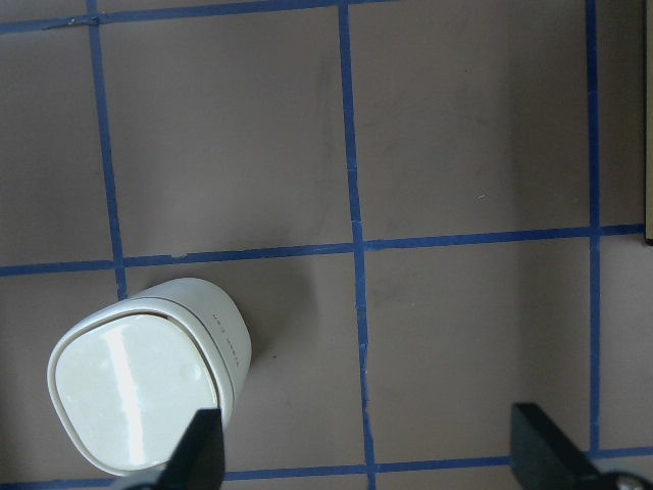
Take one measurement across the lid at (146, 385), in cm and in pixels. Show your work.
Physical span ≈ 11.7 cm
Opposite edges: (68, 425), (201, 358)
Span in the image = √((201 - 68)² + (425 - 358)²) = 149 px
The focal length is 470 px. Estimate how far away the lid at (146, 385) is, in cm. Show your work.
Depth = focal length · physical span / span in the image = 470 · 11.7 / 149 = 36.9 cm
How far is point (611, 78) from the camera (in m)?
0.453
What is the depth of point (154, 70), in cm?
45.6
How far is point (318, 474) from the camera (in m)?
0.504
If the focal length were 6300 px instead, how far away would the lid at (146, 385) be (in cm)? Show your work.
Depth = focal length · physical span / span in the image = 6300 · 11.7 / 149 = 494.7 cm
